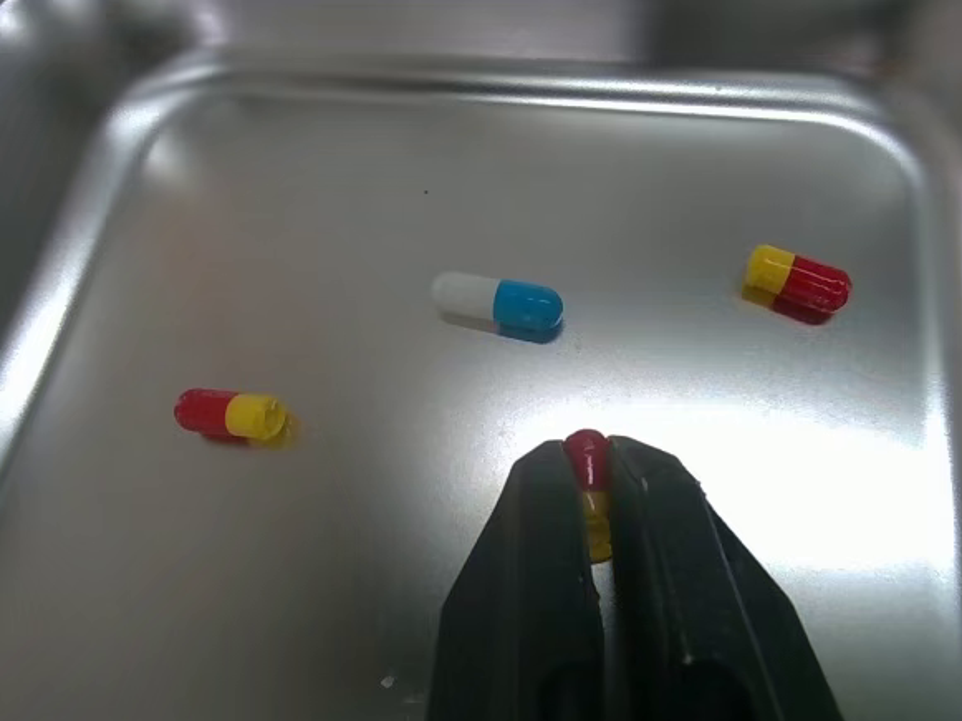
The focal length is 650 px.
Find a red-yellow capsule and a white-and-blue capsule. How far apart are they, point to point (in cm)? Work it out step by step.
Red-yellow capsule: at (585, 450), depth ≈ 10.0 cm
White-and-blue capsule: at (497, 302), depth ≈ 11.3 cm
Offset in the image plane ≈ 2.8 cm
Depth offset = 11.3 - 10.0 = 1.3 cm
Straight-line distance = sqrt(offset in the image plane^2 + depth offset^2) = sqrt(2.8^2 + 1.3^2) = 3.1 cm
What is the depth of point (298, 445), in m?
0.115
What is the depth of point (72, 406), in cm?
12.3
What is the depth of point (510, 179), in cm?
13.3
